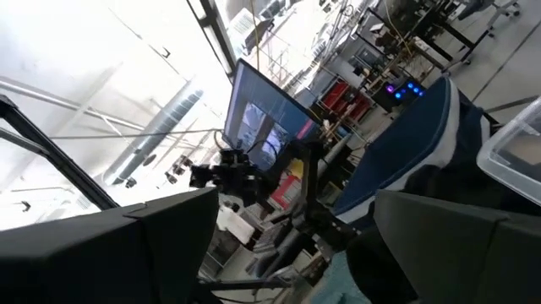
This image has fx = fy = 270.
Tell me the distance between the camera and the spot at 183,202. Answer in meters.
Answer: 0.08 meters.
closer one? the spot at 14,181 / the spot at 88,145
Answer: The spot at 14,181.
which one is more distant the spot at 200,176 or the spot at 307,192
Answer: The spot at 307,192.
